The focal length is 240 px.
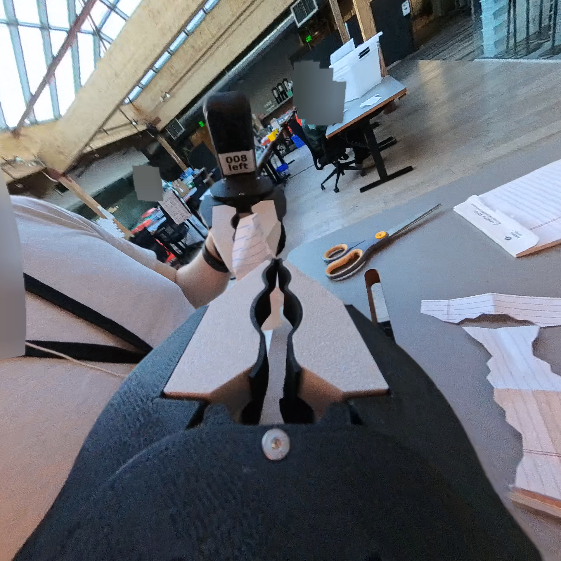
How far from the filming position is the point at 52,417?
0.18 meters

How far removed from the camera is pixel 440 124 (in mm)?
2887

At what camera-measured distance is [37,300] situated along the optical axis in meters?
0.22

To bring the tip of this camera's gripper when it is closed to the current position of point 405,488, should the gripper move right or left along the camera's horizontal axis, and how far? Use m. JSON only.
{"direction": "right", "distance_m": 0.025}

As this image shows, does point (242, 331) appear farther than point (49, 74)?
No

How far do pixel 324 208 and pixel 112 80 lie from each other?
486.2cm

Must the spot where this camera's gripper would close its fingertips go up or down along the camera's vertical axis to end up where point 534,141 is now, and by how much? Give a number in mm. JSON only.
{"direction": "up", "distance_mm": 1058}

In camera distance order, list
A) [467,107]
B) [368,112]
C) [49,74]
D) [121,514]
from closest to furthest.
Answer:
1. [121,514]
2. [368,112]
3. [467,107]
4. [49,74]

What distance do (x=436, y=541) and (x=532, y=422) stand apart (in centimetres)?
20.1

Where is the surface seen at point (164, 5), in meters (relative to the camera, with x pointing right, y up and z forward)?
(-1.835, 4.342, 3.718)

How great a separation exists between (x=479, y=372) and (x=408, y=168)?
286.8 centimetres

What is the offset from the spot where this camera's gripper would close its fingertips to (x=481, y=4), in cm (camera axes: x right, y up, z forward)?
(279.3, 381.0, 310.7)

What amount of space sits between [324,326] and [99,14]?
8143 mm

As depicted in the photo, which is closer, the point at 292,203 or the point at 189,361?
the point at 189,361

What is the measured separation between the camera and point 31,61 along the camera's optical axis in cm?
473.8

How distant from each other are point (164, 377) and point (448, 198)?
1.506 ft

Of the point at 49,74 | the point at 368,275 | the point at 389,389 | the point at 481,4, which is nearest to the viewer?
the point at 389,389

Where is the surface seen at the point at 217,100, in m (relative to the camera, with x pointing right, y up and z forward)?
(-0.058, 0.167, 0.218)

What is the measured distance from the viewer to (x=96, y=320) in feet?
0.78

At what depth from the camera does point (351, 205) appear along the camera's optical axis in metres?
2.69

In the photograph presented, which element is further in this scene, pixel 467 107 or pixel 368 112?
pixel 467 107

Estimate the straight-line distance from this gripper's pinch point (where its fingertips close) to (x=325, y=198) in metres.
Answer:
3.32

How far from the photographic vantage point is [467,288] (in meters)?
0.26

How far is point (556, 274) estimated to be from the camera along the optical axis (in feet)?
0.73

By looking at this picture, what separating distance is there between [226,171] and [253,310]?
24.3 cm

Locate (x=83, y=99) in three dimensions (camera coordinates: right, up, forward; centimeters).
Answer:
(-388.0, 355.8, 462.7)

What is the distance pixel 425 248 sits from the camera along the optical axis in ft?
1.08
